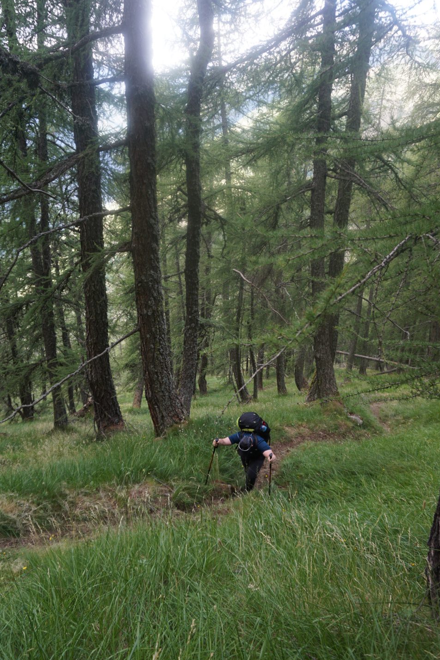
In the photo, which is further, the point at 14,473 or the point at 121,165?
the point at 121,165

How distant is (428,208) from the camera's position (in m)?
1.71

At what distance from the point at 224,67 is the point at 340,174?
4.37 metres

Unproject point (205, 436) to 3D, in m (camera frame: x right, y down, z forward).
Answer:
(-0.30, 2.15, 6.29)

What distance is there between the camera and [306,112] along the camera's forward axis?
919 centimetres

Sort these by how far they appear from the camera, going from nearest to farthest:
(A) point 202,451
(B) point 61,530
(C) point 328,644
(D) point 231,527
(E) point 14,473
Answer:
(C) point 328,644 → (D) point 231,527 → (B) point 61,530 → (E) point 14,473 → (A) point 202,451

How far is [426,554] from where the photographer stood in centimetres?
231

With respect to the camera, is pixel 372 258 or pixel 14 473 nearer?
pixel 372 258

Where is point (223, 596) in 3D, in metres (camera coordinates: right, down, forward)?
(0.02, 1.74, 2.05)

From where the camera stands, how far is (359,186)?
29.3 ft

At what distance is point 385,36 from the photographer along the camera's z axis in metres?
6.76

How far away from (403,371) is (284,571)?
5.35ft

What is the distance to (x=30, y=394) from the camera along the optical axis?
40.1 ft

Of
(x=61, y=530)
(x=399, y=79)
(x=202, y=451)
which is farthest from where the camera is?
(x=399, y=79)

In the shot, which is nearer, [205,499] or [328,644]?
[328,644]

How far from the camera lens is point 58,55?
5.23 metres

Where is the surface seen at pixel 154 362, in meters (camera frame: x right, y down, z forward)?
(-1.27, 0.62, 5.93)

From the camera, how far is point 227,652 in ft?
5.24

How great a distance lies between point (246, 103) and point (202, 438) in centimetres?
839

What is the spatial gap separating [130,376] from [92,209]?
453 inches

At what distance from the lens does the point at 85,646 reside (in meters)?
1.71

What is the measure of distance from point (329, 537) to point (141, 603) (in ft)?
5.31

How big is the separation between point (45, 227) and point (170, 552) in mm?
9249
